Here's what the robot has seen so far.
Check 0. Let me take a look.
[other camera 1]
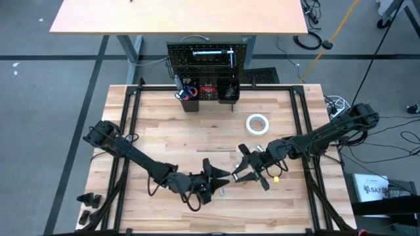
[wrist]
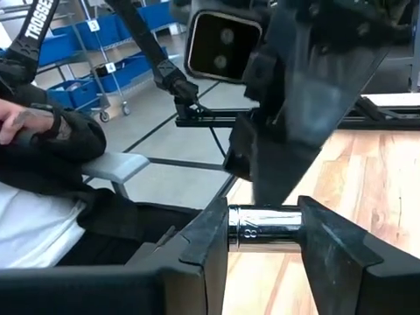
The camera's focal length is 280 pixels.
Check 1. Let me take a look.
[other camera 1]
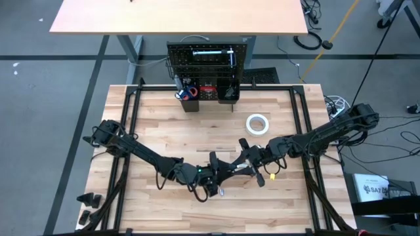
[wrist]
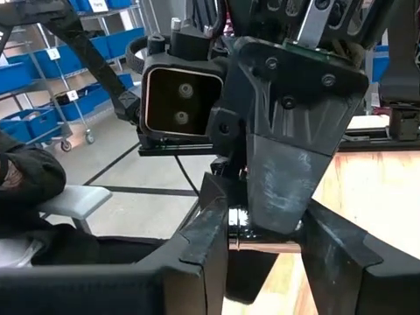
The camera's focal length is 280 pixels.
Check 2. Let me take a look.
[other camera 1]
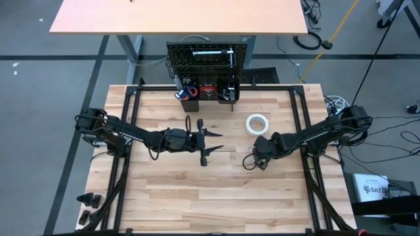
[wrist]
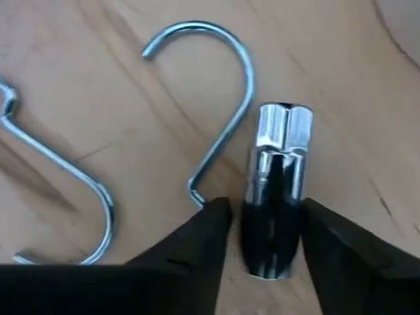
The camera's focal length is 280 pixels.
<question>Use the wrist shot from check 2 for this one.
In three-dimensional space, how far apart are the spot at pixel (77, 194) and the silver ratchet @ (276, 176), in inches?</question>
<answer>~2.8 inches.</answer>
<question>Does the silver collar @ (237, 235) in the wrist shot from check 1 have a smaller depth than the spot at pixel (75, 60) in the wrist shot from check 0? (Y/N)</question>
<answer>Y.</answer>
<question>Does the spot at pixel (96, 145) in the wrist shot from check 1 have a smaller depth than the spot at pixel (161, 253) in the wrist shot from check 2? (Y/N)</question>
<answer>N.</answer>
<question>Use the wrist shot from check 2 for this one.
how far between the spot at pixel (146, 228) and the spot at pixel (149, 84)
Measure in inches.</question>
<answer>~2.1 inches.</answer>
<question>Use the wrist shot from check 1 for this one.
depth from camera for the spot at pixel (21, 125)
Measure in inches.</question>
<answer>~118.6 inches.</answer>
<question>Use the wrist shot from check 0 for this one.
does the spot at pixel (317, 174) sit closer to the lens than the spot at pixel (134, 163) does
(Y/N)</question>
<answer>Y.</answer>
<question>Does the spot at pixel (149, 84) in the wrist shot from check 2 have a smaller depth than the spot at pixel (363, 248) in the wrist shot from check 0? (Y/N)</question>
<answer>N.</answer>
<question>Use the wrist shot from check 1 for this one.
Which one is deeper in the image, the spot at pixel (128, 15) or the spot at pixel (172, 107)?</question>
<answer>The spot at pixel (128, 15).</answer>
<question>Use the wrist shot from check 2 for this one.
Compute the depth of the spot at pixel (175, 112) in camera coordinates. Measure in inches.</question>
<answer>~4.1 inches.</answer>
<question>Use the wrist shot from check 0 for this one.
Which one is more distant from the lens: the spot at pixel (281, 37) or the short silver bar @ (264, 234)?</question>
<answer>The spot at pixel (281, 37).</answer>
